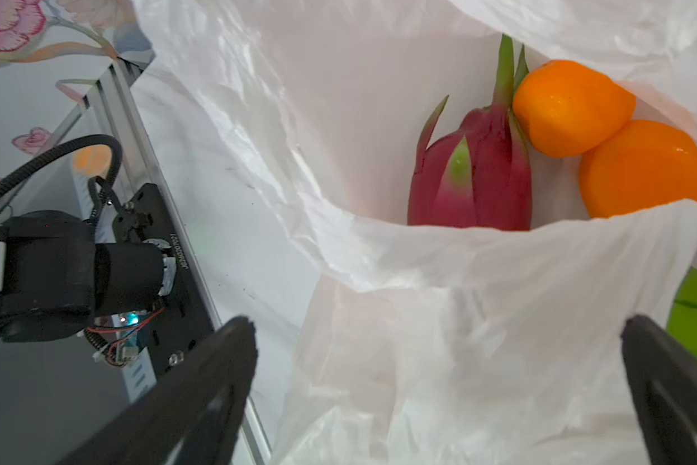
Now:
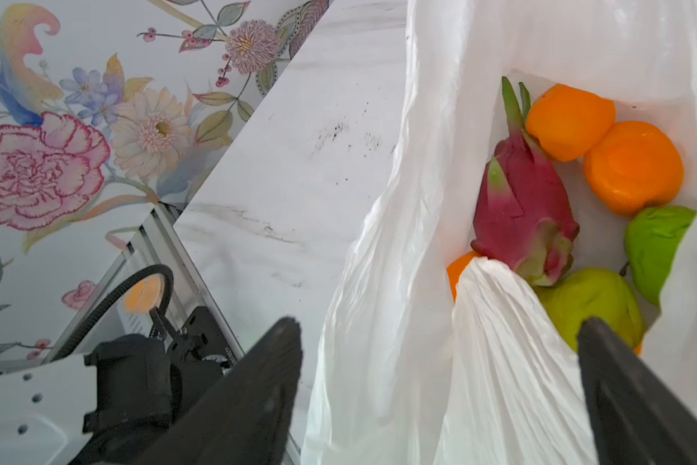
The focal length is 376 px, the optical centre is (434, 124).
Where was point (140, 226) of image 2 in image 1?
[97, 81]
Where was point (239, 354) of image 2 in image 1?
[186, 246]
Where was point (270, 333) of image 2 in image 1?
on the gripper
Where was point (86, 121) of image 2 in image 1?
out of view
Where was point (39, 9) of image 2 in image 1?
out of view
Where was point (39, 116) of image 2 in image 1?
out of view
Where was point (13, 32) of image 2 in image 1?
out of view
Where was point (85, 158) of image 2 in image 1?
out of view
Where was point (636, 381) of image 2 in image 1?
on the gripper
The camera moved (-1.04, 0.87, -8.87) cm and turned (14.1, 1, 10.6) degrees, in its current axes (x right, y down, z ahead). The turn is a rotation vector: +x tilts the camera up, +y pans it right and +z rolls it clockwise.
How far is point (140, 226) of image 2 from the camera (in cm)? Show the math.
Match in image 1: (97, 81)
Lens distortion: small
Corrected for the turn = (97, 81) rotated by (-14.1, -1, -10.6) degrees = (83, 240)
Parallax in x = 83 - 140 = -57 px
Pixels from centre = 83 - 434 = -351 px
Depth = (focal length * move right - pixels from centre * move ahead) / parallax = (376 * (-1.04) - (-351) * (-8.87)) / (-57) = (-391.04 - 3113.37) / (-57) = -3504.41 / (-57) = 61.5 cm
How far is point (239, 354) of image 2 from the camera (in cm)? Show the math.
Match in image 1: (186, 246)
Lens distortion: small, but non-square pixels can throw off triangulation
Depth by eye ~ 44.3 cm
